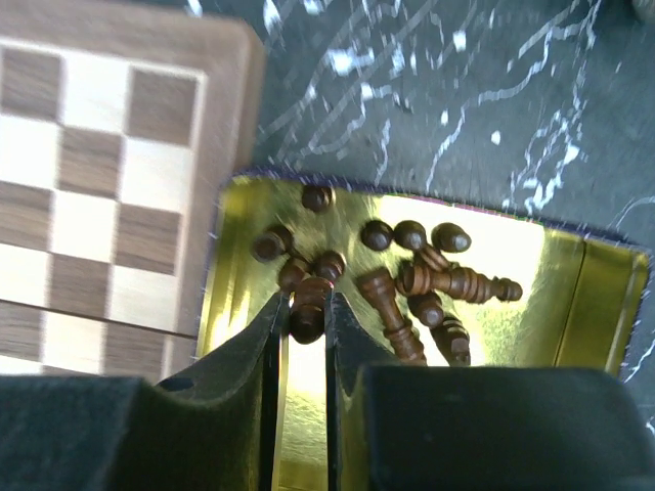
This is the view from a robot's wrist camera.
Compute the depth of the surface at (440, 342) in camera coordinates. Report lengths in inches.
around 7.8 in
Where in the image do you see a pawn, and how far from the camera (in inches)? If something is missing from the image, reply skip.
(310, 322), 5.2 in
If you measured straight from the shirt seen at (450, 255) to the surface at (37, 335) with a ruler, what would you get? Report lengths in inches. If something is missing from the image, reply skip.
skip
